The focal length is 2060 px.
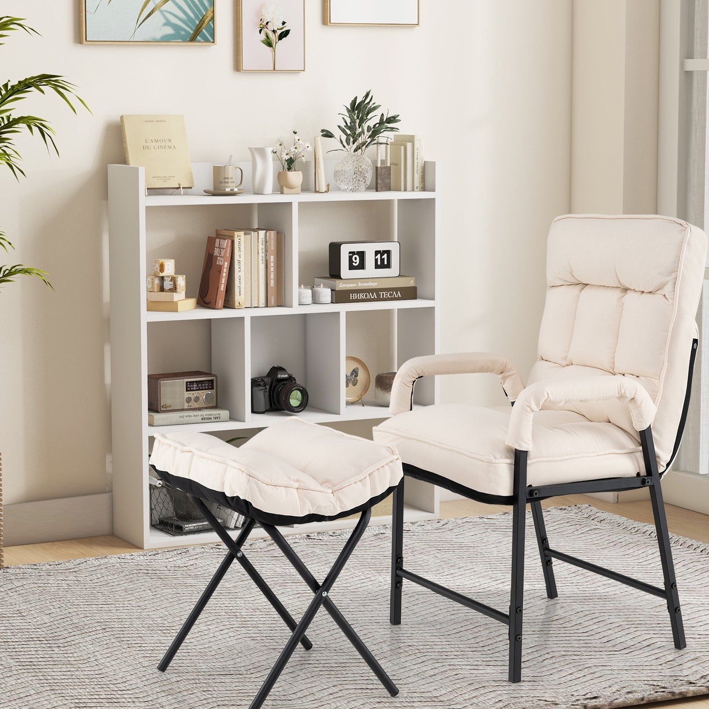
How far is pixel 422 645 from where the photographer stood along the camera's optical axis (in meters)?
5.18

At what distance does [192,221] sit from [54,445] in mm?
924

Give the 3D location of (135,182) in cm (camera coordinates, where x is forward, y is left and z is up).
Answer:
(652, 69, 54)

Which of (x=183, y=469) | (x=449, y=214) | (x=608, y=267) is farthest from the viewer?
(x=449, y=214)

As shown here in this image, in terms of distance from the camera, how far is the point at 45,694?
468cm

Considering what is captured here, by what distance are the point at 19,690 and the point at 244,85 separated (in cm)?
314

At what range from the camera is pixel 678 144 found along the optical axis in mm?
7666

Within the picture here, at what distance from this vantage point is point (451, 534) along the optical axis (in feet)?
23.0

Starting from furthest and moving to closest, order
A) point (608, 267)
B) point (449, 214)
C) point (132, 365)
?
point (449, 214) → point (132, 365) → point (608, 267)

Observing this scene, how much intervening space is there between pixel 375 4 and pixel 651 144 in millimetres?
1176

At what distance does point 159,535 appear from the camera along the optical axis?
6847mm

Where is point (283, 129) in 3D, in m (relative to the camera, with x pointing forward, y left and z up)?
(7.43, 0.25, 0.81)

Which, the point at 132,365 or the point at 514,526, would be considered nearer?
the point at 514,526

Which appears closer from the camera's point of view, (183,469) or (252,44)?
(183,469)

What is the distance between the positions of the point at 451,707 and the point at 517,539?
1.46 feet

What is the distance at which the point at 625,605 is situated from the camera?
570 centimetres

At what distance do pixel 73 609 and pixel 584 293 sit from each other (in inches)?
65.0

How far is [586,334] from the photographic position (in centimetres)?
557

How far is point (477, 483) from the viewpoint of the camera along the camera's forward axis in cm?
481

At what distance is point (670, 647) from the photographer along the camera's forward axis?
17.0 feet

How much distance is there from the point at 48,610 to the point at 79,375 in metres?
1.51

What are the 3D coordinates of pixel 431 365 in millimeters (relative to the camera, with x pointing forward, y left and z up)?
(5626, -211, -31)

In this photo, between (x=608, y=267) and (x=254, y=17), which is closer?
(x=608, y=267)
